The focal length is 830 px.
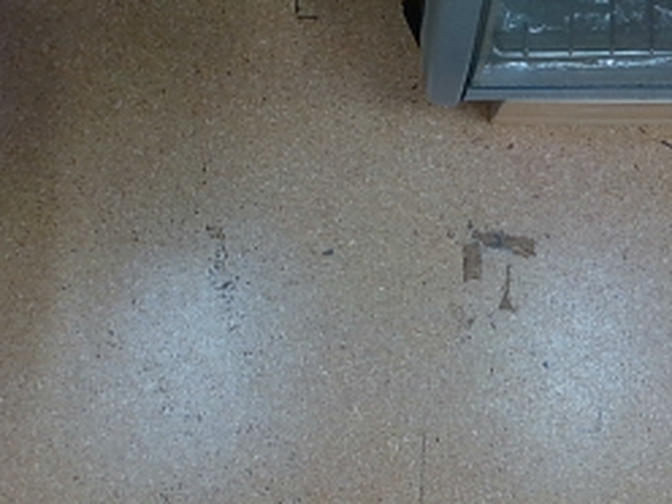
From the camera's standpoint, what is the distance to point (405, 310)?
1.667 ft

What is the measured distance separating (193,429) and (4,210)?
178 millimetres

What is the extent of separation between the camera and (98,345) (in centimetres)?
51.7

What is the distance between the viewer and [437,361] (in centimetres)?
50.6

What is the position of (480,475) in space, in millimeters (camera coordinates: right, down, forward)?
(89, 137, 503)

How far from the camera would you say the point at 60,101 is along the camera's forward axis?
0.523 m

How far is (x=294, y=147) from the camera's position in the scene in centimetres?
51.5

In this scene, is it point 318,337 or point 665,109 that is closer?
point 665,109

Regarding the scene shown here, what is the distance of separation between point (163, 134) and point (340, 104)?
0.361 feet

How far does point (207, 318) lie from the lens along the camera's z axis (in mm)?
514

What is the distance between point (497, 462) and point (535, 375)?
5.8 cm

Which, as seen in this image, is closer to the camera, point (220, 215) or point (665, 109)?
point (665, 109)

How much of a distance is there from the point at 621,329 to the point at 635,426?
0.060 metres

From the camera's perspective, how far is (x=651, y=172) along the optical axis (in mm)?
502

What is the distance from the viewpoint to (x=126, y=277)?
51.8 centimetres

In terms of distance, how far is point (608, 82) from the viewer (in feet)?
1.389

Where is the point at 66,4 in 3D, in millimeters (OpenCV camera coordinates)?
(-165, -152, 525)

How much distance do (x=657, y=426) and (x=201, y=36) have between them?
0.367 metres

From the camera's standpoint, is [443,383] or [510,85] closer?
[510,85]

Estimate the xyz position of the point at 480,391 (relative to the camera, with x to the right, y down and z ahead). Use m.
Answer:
(0.089, 0.086, 0.504)

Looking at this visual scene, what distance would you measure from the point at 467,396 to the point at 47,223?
279 millimetres
